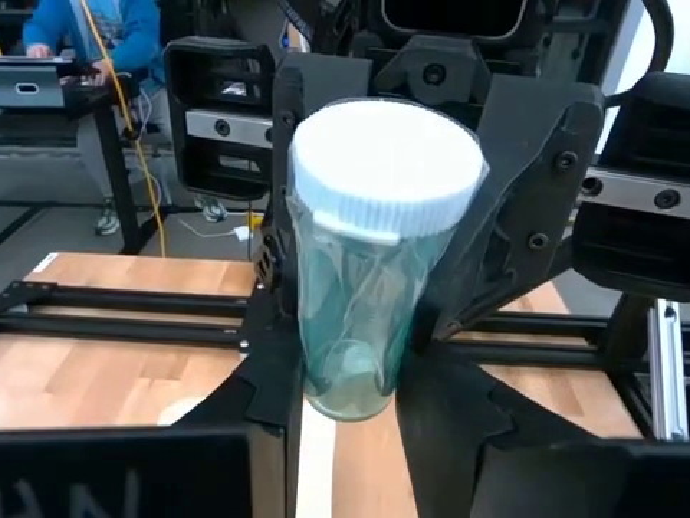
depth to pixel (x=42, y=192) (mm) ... 2847
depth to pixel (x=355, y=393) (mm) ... 93
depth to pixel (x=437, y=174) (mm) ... 67
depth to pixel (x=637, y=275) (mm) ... 156
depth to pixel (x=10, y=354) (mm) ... 515
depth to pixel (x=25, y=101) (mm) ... 1601
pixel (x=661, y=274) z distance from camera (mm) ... 155
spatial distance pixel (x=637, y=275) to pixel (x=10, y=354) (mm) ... 614
